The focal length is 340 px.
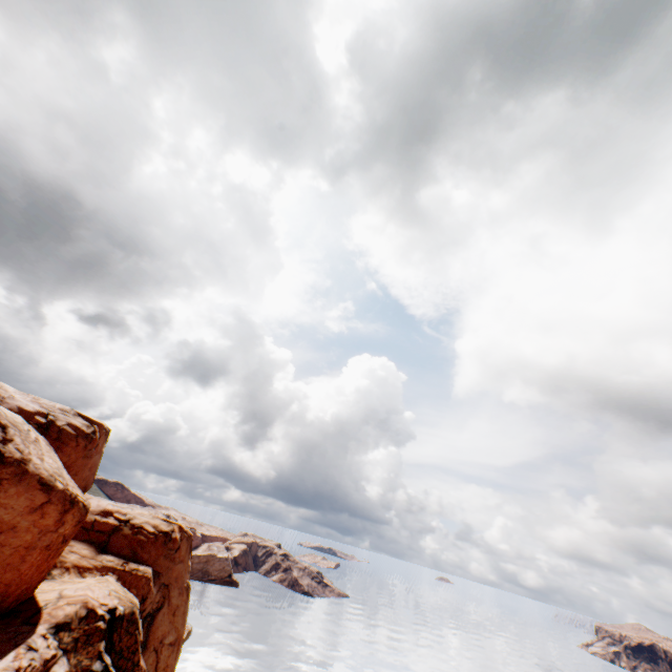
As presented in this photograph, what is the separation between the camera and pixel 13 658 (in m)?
18.6

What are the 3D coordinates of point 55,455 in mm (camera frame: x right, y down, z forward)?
(-24699, 10480, 29547)

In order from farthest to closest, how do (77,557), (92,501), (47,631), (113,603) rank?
(92,501) > (77,557) > (113,603) > (47,631)

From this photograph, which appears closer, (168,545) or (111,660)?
(111,660)

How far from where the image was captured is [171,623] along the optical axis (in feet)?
136

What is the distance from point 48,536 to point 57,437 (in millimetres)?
9751

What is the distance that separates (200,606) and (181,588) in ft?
158

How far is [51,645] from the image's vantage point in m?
20.9

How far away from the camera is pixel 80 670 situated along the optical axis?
69.0ft

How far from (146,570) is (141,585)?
175cm

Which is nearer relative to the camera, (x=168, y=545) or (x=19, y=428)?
(x=19, y=428)

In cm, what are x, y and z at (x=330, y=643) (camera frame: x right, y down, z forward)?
(-135, 7198, 7875)

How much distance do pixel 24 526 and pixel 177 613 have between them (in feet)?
95.2

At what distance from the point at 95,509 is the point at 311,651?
6031cm

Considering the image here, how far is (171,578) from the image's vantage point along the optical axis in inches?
1709

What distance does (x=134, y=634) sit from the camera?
86.0 feet

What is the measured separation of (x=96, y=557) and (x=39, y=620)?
641 inches

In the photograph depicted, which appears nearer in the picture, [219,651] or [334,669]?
[219,651]

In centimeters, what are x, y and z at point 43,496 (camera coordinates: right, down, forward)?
(-2176, 1191, 2500)

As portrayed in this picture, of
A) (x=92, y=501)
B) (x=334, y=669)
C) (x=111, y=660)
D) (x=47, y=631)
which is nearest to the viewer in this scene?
(x=47, y=631)

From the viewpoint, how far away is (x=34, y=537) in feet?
79.2

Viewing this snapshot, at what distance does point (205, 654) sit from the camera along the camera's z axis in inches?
2279

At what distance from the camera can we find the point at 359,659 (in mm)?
73562
